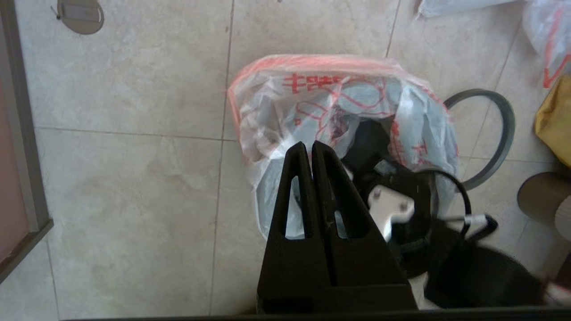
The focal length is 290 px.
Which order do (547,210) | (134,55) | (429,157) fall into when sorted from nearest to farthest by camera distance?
(429,157) < (134,55) < (547,210)

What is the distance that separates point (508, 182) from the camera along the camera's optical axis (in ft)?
2.515

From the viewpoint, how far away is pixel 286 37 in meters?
0.520

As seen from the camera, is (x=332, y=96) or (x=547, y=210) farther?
(x=547, y=210)

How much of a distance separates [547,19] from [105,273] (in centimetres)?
98.0

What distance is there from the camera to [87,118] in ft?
1.619

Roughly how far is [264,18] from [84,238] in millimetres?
542

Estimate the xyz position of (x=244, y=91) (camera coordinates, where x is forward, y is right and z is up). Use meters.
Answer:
(0.305, -0.044, 0.078)

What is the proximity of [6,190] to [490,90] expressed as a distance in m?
0.930

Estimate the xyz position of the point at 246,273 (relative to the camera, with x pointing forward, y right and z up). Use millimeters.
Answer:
(674, -92, -254)

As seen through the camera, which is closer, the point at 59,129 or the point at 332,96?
the point at 332,96

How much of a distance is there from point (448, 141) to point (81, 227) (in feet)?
2.105

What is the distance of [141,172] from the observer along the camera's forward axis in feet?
1.782

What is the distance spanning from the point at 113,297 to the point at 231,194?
1.141ft

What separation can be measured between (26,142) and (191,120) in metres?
0.257

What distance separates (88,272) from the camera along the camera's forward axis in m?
0.590

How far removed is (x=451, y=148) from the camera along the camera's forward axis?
32.8cm

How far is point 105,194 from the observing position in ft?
1.782

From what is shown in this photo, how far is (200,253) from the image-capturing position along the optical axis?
0.631 m

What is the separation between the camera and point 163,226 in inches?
23.23

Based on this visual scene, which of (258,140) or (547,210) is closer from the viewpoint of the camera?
(258,140)

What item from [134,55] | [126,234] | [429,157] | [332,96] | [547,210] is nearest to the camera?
[332,96]

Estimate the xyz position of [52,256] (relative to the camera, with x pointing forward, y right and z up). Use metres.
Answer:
(0.560, -0.457, -0.181)
